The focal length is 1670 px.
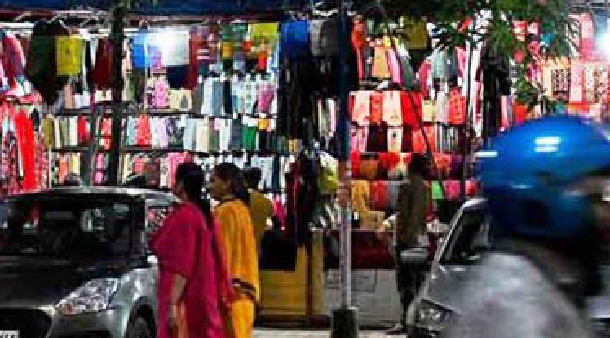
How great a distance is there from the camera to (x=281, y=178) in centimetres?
1855

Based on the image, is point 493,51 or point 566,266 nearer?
point 566,266

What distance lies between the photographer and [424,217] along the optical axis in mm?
16406

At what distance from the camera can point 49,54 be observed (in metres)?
17.4

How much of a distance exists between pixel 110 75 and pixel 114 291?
5444mm

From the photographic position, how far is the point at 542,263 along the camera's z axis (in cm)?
324

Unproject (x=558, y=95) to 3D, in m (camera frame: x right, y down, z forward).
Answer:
(2.69, -0.78, 17.72)

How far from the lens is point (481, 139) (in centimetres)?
1754

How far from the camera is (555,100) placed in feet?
57.4

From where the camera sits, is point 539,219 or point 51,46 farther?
point 51,46

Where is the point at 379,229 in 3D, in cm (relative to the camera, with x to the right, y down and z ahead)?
(78, 64, 1764)

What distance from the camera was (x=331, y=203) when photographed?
17.7 metres

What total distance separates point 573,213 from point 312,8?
548 inches

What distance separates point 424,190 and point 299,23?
216cm

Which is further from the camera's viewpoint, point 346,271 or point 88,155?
point 88,155

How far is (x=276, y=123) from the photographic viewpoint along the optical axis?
17.8 m

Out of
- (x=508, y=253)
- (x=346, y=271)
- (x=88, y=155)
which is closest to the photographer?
(x=508, y=253)

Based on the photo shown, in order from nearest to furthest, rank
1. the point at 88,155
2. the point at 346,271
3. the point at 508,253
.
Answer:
the point at 508,253 → the point at 346,271 → the point at 88,155

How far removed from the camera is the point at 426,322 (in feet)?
35.9

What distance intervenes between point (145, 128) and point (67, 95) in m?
1.00

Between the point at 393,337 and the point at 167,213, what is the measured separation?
3570mm

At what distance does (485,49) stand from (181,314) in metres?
6.79

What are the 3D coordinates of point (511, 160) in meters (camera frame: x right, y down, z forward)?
(0.40, -0.02, 3.26)
